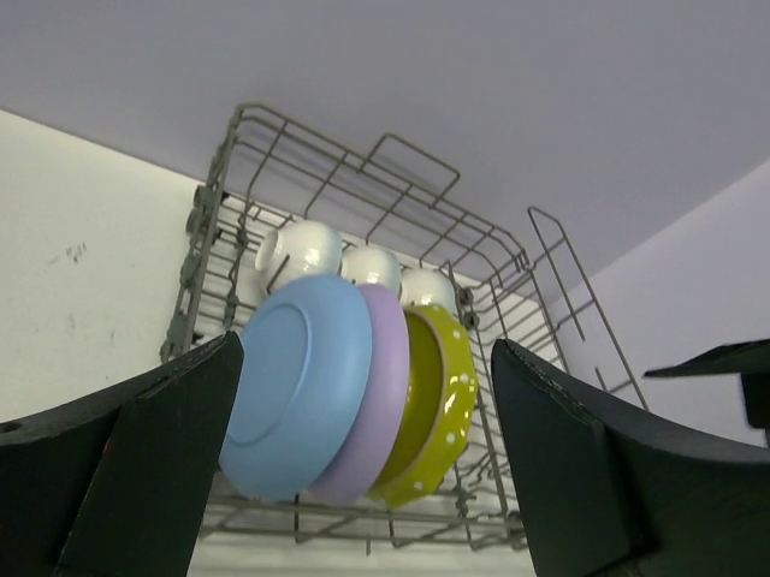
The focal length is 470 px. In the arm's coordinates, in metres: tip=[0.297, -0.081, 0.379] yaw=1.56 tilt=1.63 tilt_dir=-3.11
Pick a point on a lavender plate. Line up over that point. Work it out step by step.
Lavender plate: pixel (354, 469)
Spot straight below the gripper: (112, 572)
Offset right in the picture ≈ 0.106 m
Offset up in the picture ≈ 0.049 m
Picture right, in the arm's axes = (cos(yaw), sin(yaw)) = (cos(1.56), sin(1.56)) = (0.011, 1.000)
Picture up, in the arm's axes = (-sin(yaw), cos(yaw)) = (-1.000, 0.011)
Move = offset right * picture right + offset up * picture up = 0.106 * (0.011, 1.000) + 0.049 * (-1.000, 0.011) = (-0.048, 0.107) m
Goal = tip + move = (0.297, -0.081) + (-0.048, 0.107) = (0.249, 0.026) m
Distance to move = sqrt((-0.048)^2 + 0.107^2) = 0.117 m
Lined up before the move (within 0.02 m)? 0.117 >= 0.02, so no
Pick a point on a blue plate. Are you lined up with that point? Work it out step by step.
Blue plate: pixel (306, 341)
Spot straight below the gripper: (112, 572)
Offset right in the picture ≈ 0.050 m
Offset up in the picture ≈ 0.128 m
Picture right, in the arm's axes = (cos(yaw), sin(yaw)) = (cos(1.56), sin(1.56)) = (0.011, 1.000)
Picture up, in the arm's axes = (-sin(yaw), cos(yaw)) = (-1.000, 0.011)
Move = offset right * picture right + offset up * picture up = 0.050 * (0.011, 1.000) + 0.128 * (-1.000, 0.011) = (-0.127, 0.051) m
Goal = tip + move = (0.297, -0.081) + (-0.127, 0.051) = (0.170, -0.030) m
Distance to move = sqrt((-0.127)^2 + 0.051^2) = 0.137 m
Lined up (within 0.02 m)? 0.137 >= 0.02, so no
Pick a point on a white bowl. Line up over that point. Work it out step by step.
White bowl: pixel (311, 245)
Spot straight below the gripper: (112, 572)
Offset right in the picture ≈ 0.062 m
Offset up in the picture ≈ 0.300 m
Picture right, in the arm's axes = (cos(yaw), sin(yaw)) = (cos(1.56), sin(1.56)) = (0.011, 1.000)
Picture up, in the arm's axes = (-sin(yaw), cos(yaw)) = (-1.000, 0.011)
Move = offset right * picture right + offset up * picture up = 0.062 * (0.011, 1.000) + 0.300 * (-1.000, 0.011) = (-0.299, 0.065) m
Goal = tip + move = (0.297, -0.081) + (-0.299, 0.065) = (-0.002, -0.016) m
Distance to move = sqrt((-0.299)^2 + 0.065^2) = 0.306 m
Lined up before the move (within 0.02 m)? 0.306 >= 0.02, so no
